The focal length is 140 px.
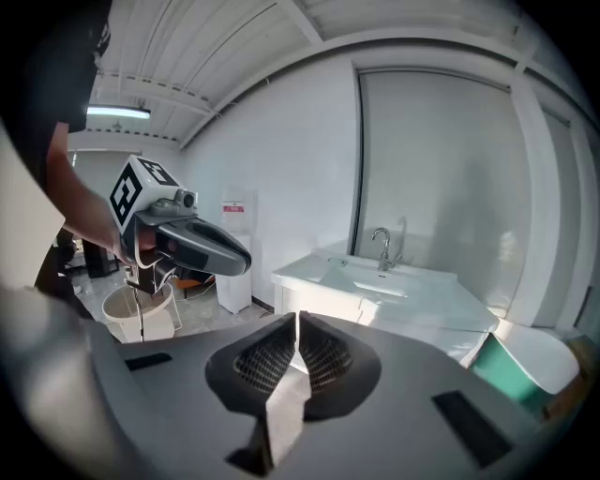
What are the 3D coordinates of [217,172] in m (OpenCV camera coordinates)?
(-1.150, -0.929, 1.681)

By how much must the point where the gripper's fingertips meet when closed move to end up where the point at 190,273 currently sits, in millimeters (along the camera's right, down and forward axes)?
(-155, -4, 69)

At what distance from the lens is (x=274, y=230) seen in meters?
1.226

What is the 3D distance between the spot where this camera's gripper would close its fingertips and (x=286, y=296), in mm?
579

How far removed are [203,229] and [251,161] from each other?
4.713ft

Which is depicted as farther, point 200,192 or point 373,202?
point 200,192

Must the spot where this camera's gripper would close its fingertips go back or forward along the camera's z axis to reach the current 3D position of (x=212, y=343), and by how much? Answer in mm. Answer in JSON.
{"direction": "back", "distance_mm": 55}

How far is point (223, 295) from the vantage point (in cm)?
132.8

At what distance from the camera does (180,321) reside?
997mm

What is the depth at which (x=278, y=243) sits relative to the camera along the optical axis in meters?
1.213

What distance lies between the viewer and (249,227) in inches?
54.66

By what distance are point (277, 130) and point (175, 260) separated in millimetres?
1438

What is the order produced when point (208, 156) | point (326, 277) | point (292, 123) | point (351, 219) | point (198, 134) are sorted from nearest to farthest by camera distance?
point (326, 277) < point (351, 219) < point (292, 123) < point (208, 156) < point (198, 134)

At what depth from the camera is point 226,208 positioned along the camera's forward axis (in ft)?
3.954

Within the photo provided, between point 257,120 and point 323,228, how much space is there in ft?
4.595

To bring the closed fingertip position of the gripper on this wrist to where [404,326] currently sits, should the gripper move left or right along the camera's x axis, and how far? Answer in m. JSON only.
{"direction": "right", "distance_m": 0.377}

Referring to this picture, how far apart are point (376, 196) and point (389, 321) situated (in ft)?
2.633

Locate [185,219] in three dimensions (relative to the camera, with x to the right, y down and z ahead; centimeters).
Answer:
(-15.3, -2.7, 15.6)

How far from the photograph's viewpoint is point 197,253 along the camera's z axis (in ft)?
0.410

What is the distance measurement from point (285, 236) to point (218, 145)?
1.763 meters

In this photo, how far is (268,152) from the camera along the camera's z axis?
118.5 cm

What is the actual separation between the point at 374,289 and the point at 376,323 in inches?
13.56

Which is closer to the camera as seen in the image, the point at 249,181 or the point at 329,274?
the point at 329,274

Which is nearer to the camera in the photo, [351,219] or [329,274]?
[329,274]

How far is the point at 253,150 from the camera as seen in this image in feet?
4.212

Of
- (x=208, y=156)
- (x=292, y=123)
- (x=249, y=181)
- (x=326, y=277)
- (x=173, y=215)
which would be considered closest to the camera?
(x=173, y=215)

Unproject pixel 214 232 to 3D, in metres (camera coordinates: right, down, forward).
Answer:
(-0.120, -0.010, 0.179)
